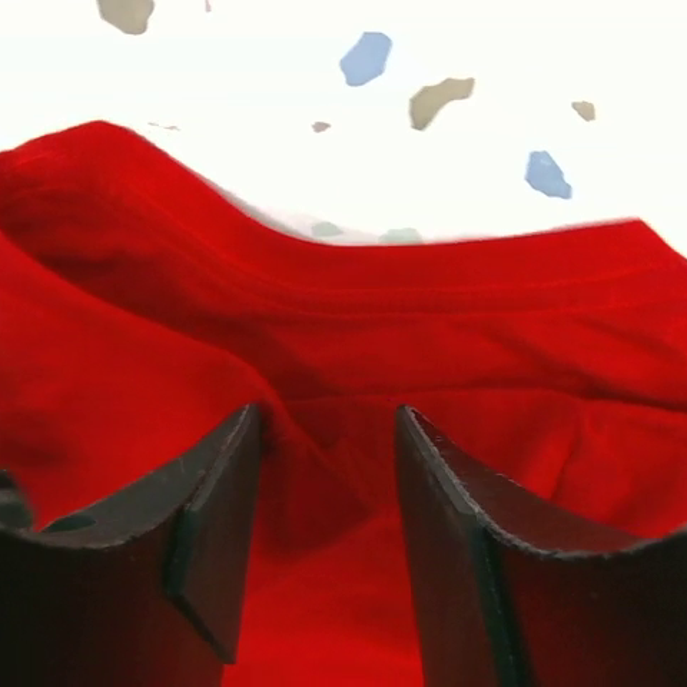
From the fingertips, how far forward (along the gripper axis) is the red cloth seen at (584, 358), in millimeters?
About 11 mm along the axis.

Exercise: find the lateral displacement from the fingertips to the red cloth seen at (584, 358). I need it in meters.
It's 0.068 m to the right.

